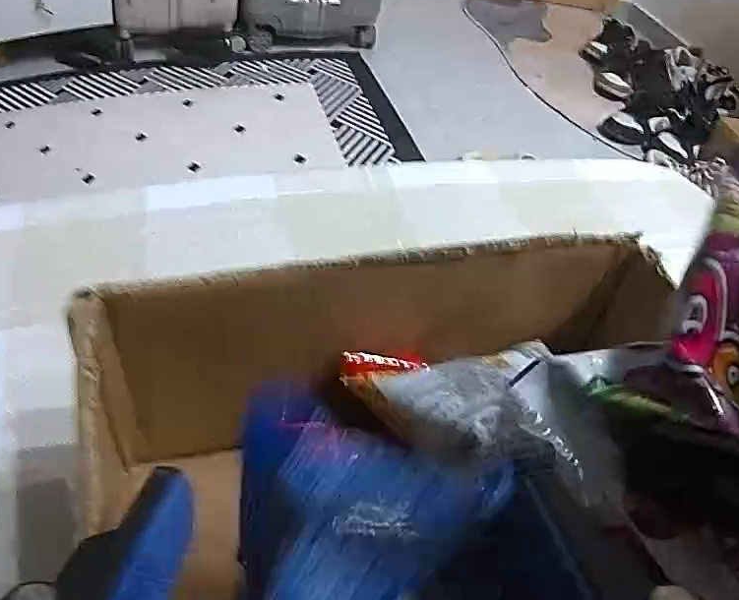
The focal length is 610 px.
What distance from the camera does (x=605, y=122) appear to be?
1837mm

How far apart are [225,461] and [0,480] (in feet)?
0.359

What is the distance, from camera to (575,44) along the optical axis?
2.286 m

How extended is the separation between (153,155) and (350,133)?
1.684 ft

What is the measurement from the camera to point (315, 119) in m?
1.570

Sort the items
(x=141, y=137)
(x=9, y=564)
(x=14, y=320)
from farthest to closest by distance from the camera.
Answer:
(x=141, y=137) > (x=14, y=320) > (x=9, y=564)

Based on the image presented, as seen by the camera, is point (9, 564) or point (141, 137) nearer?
point (9, 564)

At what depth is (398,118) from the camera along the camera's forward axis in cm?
162.9

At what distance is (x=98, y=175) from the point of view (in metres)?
1.301

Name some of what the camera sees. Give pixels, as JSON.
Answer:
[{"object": "box", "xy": [136, 384]}]

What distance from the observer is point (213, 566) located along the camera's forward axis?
22.2 centimetres

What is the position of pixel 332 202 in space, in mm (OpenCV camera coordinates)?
(-25, -65, 397)

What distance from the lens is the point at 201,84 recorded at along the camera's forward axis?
1.623 m

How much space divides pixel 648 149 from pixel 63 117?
5.809ft

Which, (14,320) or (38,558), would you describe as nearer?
(38,558)

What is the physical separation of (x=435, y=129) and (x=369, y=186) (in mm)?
1288

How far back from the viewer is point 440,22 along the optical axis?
85.21 inches

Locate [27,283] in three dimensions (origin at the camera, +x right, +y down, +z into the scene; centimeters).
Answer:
(-19.6, -1.1, 30.7)
